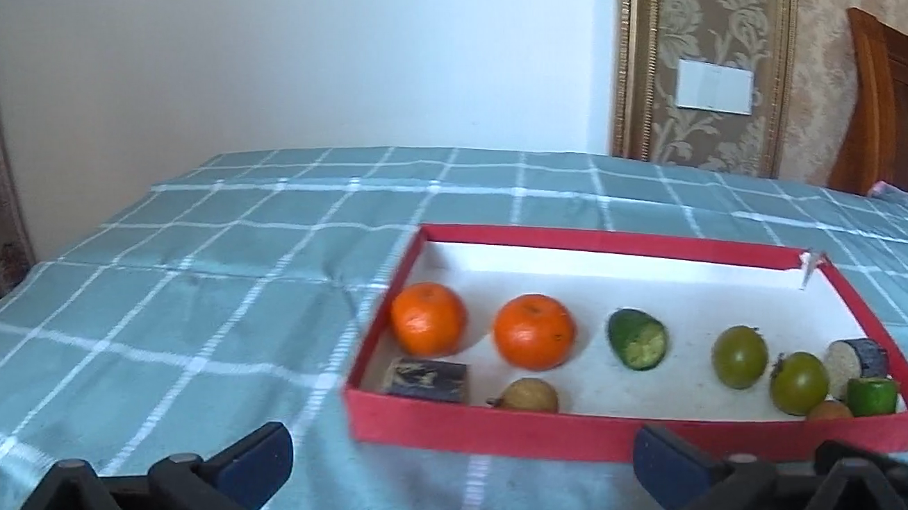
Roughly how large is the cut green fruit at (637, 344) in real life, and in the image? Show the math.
Physical size ≈ 3.4 cm
Opposite edges: (637, 309), (637, 370)
Size in pixels = 370 - 309 = 61 px
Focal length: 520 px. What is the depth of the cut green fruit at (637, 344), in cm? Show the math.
Distance from the camera = focal length * physical size / size in pixels = 520 * 3.4 / 61 = 29.0 cm
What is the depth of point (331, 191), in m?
0.548
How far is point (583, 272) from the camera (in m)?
0.373
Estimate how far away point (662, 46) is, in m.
0.779
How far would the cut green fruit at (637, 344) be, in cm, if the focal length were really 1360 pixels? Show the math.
Distance from the camera = focal length * physical size / size in pixels = 1360 * 3.4 / 61 = 75.8 cm
